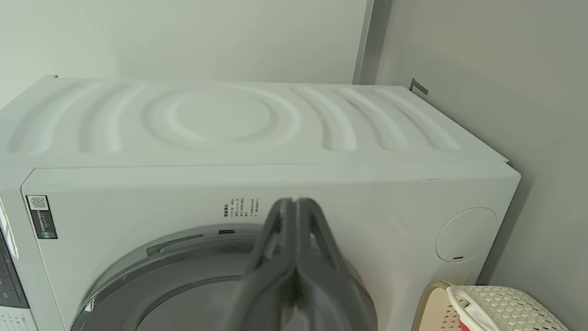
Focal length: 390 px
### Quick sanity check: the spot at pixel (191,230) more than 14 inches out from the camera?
yep

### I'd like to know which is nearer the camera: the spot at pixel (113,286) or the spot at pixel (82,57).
spot at pixel (113,286)

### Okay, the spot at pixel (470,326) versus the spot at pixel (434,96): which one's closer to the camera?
spot at pixel (470,326)

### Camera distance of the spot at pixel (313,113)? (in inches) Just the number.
27.8

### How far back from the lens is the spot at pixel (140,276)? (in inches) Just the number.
18.7

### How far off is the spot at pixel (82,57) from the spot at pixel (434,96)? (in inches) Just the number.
32.3

